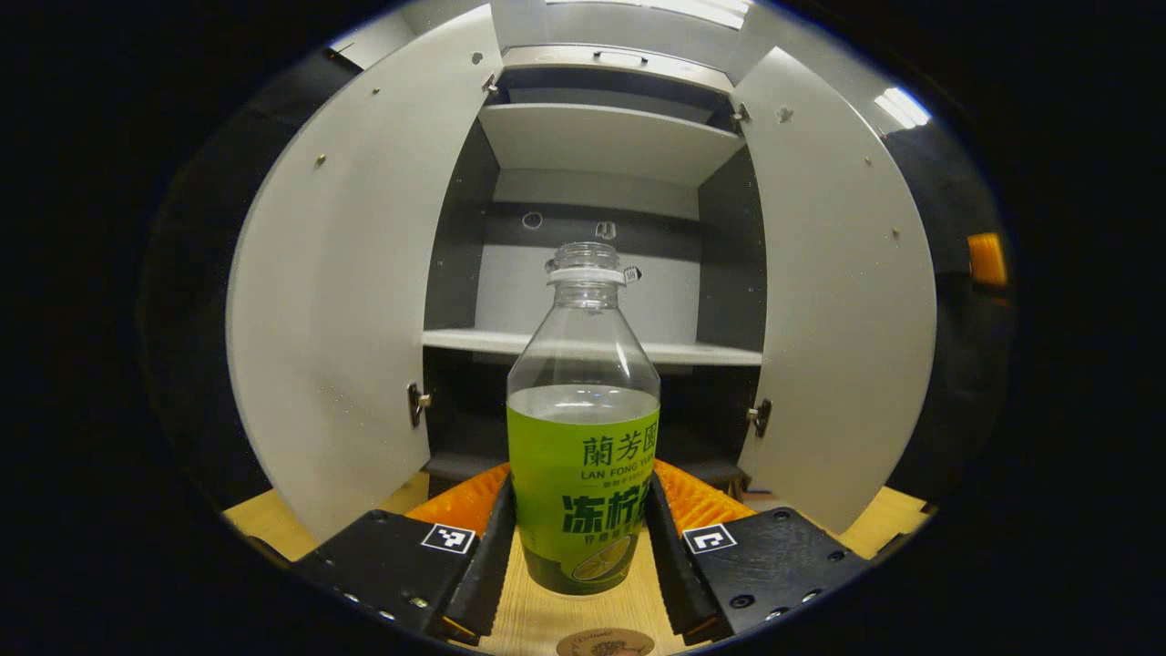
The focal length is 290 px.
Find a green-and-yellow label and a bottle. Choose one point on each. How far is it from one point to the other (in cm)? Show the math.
Green-and-yellow label: at (580, 463), depth ~ 8.9 cm
Bottle: at (585, 379), depth ~ 9.5 cm
Difference in the image plane ~ 3.2 cm
Depth difference = 9.5 - 8.9 = 0.6 cm
Straight-line distance = sqrt(difference in the image plane**2 + depth difference**2) = sqrt(3.2**2 + 0.6**2) = 3.3 cm
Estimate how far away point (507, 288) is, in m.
0.578
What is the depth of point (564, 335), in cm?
10.3
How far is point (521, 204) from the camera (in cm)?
56.4
